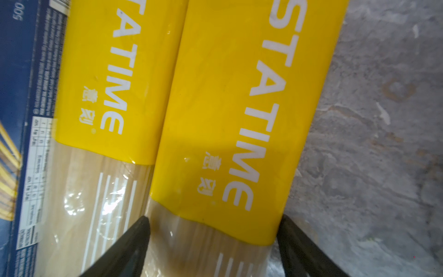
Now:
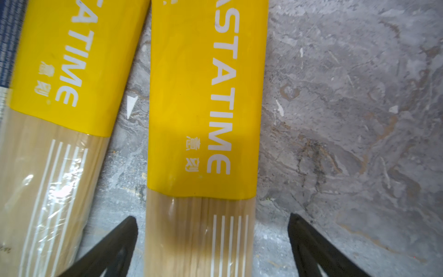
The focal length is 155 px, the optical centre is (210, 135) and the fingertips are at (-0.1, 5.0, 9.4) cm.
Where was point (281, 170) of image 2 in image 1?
[391, 199]
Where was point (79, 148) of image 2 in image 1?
[126, 180]
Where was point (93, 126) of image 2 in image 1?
[140, 154]
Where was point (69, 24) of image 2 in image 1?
[110, 40]
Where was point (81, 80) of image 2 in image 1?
[126, 102]
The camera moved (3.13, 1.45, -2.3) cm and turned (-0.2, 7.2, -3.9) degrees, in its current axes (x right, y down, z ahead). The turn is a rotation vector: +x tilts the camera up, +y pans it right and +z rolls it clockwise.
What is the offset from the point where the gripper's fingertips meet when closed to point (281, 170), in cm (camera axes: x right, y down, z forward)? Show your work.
Same point in image 1: (391, 199)
Lens distortion: small
With the camera's turn undone = (391, 199) rotated by (0.2, -7.2, 3.9) degrees = (347, 201)
Disparity in x = 347 - 281 = 66 px
Pixels from centre = 347 - 210 = 137 px
Depth = (focal length * move right - pixels from centre * move ahead) / disparity = (155 * 3.13 - 137 * (-2.3)) / 66 = (485.15 - (-315.1)) / 66 = 800.25 / 66 = 12.1 cm
Right of the camera ~ 5.6 cm
Down from the camera ~ 2.5 cm
From the fingertips = (right, down, depth) - fingertips = (5.6, 2.5, 12.1) - (-0.1, 5.0, 9.4) = (5.7, -2.5, 2.7) cm
Would closing now pinch that exact spot? no
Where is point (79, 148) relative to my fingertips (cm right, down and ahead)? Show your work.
Same point in image 1: (126, 180)
Lens distortion: small
With the camera's turn undone = (126, 180) rotated by (0.2, -7.2, 3.9) degrees = (96, 176)
Disparity in y = 176 - 148 = 28 px
Pixels from centre = 176 - 135 = 41 px
Depth = (focal length * move down - pixels from centre * move ahead) / disparity = (155 * 1.45 - 41 * (-2.3)) / 28 = (224.75 - (-94.3)) / 28 = 319.05 / 28 = 11.4 cm
Right of the camera ~ -9.7 cm
Down from the camera ~ 0.8 cm
From the fingertips = (right, down, depth) - fingertips = (-9.7, 0.8, 11.4) - (-0.1, 5.0, 9.4) = (-9.6, -4.2, 2.0) cm
Would closing now pinch that exact spot? no
